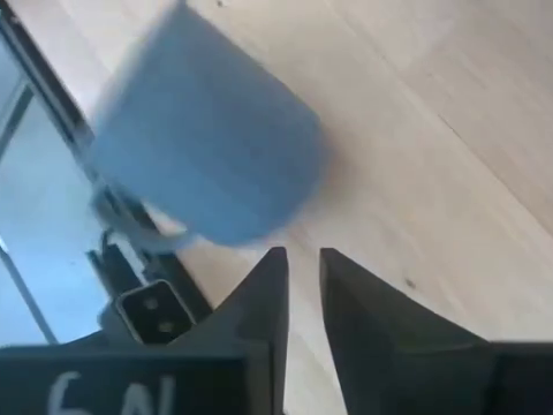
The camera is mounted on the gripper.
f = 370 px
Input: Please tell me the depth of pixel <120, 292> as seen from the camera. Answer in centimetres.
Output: 23.5 cm
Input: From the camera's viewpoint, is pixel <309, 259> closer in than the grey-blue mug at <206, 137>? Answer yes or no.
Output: No
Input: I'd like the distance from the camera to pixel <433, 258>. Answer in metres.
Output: 0.190 m
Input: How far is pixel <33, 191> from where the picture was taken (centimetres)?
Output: 164.3 cm
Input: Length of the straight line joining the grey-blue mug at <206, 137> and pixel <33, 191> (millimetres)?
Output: 1833 mm
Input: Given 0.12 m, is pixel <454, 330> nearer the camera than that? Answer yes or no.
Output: Yes
